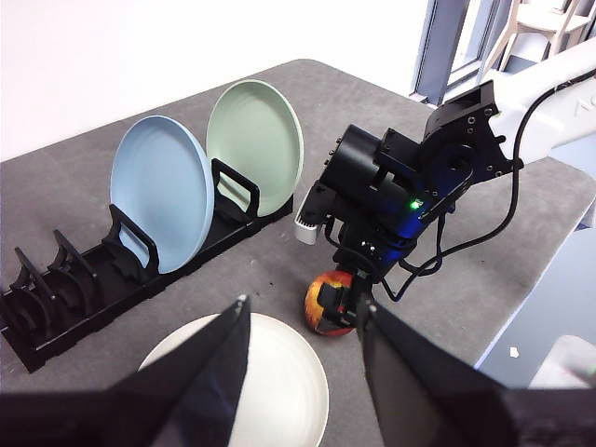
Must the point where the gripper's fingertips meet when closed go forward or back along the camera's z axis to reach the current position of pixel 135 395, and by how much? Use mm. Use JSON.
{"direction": "back", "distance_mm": 70}

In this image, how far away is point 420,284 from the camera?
0.58m

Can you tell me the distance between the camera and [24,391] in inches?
17.76

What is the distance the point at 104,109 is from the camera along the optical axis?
854mm

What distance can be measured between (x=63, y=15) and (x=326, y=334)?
0.68 metres

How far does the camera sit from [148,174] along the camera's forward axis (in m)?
0.57

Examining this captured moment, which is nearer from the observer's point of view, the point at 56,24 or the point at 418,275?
the point at 418,275

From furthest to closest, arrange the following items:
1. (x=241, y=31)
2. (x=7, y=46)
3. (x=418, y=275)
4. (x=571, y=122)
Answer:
(x=241, y=31) → (x=7, y=46) → (x=418, y=275) → (x=571, y=122)

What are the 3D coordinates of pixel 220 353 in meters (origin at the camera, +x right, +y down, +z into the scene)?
(-0.019, 0.030, 0.097)

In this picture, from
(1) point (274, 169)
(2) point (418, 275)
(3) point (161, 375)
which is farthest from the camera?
(1) point (274, 169)

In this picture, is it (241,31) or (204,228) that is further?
(241,31)

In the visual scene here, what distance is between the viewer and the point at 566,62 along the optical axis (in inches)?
11.93

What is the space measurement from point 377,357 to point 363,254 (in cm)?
31.9

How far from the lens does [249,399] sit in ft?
1.48

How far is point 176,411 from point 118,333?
484 mm

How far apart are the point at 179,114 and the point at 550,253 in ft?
2.41

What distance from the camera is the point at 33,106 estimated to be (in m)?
0.76

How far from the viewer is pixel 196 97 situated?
0.95 m

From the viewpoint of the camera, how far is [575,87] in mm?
302

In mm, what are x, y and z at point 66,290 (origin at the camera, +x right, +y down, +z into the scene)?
(-293, 81, 523)

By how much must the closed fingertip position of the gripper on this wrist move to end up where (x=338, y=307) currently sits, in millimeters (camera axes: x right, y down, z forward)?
(36, 63, 319)

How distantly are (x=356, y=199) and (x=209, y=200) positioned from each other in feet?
0.61

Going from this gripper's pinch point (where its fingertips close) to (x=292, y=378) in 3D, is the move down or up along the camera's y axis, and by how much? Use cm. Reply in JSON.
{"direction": "down", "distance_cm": 14.3}

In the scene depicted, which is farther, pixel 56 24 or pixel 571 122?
pixel 56 24

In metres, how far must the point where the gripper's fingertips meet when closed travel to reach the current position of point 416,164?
0.26

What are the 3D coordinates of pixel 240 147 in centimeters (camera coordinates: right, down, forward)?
(-9.8, -11.7, 64.7)

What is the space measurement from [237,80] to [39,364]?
2.572ft
